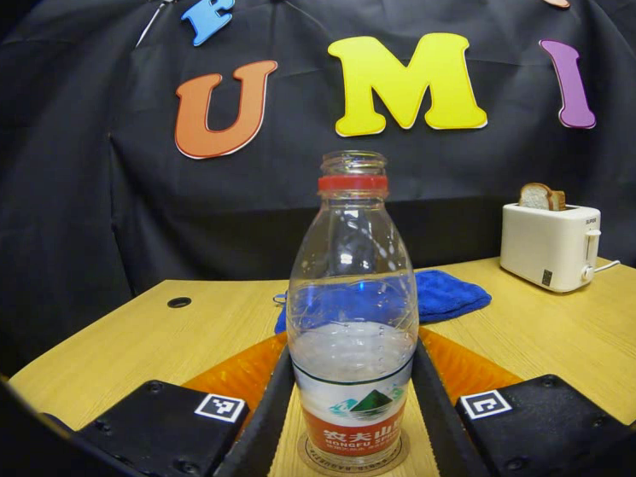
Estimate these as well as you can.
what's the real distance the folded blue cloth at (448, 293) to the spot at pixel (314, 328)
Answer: Somewhere around 13.6 inches.
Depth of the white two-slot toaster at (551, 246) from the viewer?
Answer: Maybe 12.5 inches.
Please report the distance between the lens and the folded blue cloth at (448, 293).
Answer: Roughly 14.8 inches.
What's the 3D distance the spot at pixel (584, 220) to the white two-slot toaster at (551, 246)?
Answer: About 3.1 inches.
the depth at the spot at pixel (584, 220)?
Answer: The camera is 10.3 inches from the spot at pixel (584, 220).
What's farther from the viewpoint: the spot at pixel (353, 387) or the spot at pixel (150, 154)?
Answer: Looks like the spot at pixel (150, 154).
